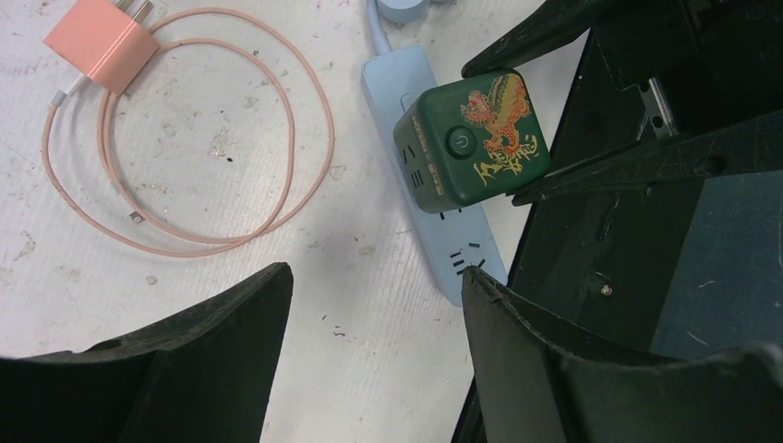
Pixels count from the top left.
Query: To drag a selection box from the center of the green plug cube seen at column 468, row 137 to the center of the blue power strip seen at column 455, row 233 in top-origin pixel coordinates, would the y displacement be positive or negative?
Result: positive
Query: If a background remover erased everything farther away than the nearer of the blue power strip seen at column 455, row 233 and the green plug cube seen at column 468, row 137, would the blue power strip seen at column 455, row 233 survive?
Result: no
